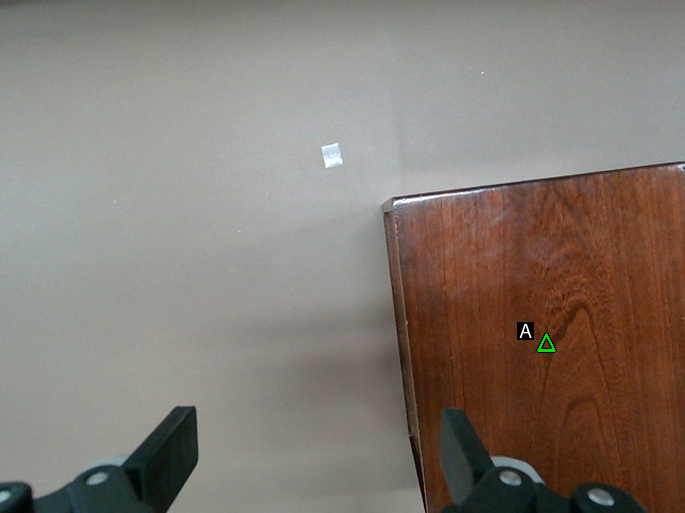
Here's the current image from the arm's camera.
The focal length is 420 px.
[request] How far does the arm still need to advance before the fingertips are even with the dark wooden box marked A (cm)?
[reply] 20.7 cm
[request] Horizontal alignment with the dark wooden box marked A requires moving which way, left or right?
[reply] Right
